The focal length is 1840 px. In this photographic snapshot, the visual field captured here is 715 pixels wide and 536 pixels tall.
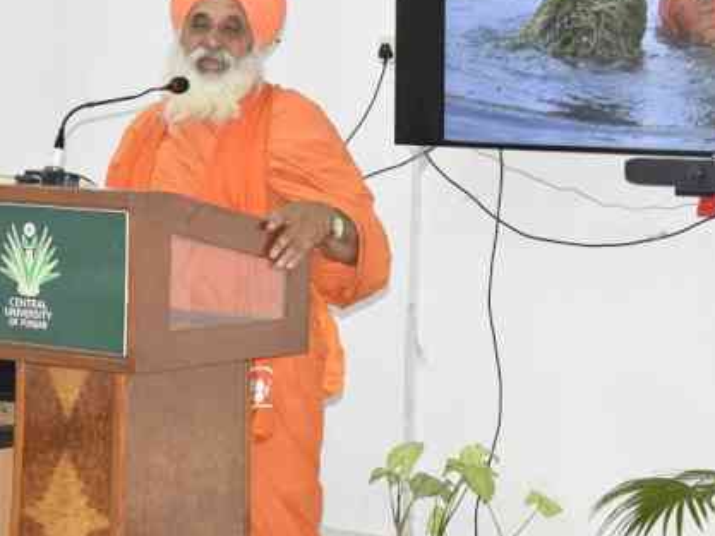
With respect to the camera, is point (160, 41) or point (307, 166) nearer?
point (307, 166)

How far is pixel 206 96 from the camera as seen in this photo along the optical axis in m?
3.58

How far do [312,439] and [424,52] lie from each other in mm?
1471

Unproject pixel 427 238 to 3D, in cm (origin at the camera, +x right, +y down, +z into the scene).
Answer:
(19, -8, 493)

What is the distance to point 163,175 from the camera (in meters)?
3.62

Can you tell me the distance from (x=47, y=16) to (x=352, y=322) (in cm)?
153

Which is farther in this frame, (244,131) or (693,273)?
(693,273)

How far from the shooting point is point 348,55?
507 cm

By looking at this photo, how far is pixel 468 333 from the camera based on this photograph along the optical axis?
4870 mm

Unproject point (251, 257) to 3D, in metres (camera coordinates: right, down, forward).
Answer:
(-0.16, -0.02, 2.78)

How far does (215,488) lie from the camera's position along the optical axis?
2.76 m

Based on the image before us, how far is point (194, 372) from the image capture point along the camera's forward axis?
2.69 metres

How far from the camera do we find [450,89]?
4620 millimetres

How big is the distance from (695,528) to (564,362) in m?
0.54

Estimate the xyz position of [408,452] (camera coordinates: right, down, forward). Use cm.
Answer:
(13, 46, 462)

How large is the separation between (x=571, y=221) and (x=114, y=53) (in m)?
1.70

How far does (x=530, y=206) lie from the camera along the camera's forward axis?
4741 millimetres

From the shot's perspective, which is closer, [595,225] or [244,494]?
[244,494]

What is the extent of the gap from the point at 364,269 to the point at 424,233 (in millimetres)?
1626

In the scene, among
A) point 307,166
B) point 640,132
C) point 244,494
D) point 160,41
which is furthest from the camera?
point 160,41

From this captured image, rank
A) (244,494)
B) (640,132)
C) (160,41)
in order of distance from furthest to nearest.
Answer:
1. (160,41)
2. (640,132)
3. (244,494)

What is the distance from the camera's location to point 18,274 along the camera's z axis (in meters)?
2.62

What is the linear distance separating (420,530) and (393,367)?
0.44m
